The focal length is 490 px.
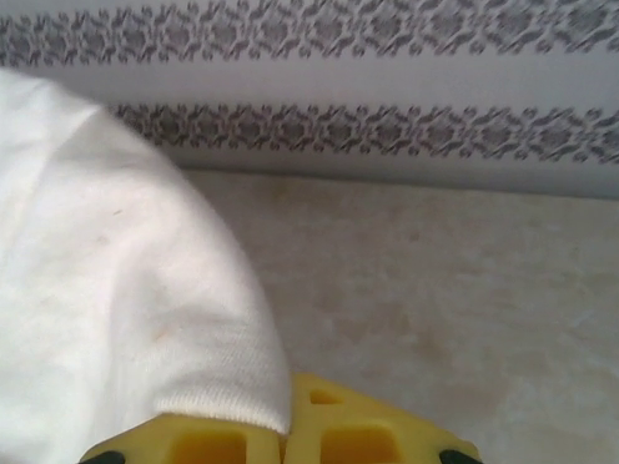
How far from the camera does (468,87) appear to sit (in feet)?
1.717

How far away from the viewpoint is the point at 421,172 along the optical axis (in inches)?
24.42

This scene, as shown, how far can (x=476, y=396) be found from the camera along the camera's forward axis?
44.1 cm

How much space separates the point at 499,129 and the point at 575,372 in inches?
10.25

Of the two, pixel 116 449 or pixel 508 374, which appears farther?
pixel 508 374

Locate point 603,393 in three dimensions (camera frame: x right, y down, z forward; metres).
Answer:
(0.244, 0.134, 0.429)

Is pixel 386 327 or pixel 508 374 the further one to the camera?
pixel 386 327

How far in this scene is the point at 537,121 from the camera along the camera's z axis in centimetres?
53.4

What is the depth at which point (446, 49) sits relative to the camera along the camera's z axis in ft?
1.632

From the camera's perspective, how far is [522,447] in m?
0.409

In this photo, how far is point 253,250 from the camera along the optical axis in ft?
1.923

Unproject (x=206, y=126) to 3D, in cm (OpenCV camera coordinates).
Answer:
(-13.9, -14.2, 64.8)

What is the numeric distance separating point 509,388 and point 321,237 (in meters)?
0.251

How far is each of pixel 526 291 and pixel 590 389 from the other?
0.105m

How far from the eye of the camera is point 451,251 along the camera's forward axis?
547 mm

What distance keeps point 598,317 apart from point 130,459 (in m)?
0.508

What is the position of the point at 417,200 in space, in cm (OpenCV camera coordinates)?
(13.0, -3.9, 60.5)

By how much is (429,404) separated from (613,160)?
1.106ft

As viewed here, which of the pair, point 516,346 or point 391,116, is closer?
point 516,346

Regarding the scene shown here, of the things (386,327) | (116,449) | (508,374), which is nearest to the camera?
(116,449)

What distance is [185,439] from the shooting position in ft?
0.230

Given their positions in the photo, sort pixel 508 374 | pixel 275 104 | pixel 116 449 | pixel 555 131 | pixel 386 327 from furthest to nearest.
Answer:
pixel 275 104, pixel 555 131, pixel 386 327, pixel 508 374, pixel 116 449

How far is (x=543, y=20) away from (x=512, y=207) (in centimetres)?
20.6
